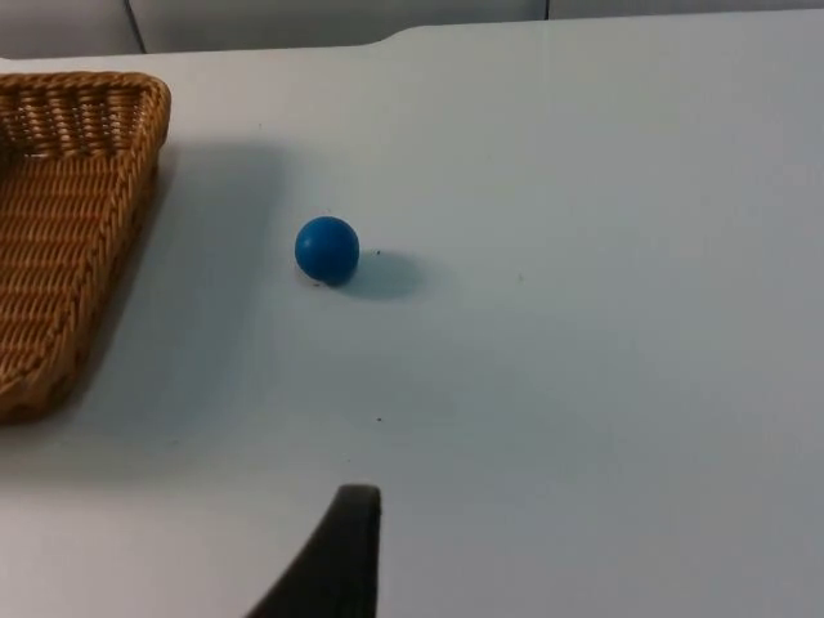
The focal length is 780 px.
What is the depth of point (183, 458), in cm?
44.3
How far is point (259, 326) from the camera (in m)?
0.507
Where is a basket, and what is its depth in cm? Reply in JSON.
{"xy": [81, 134], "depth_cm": 60.3}
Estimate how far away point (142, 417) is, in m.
0.463
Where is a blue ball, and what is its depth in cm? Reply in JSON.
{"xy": [327, 247], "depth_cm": 50.1}
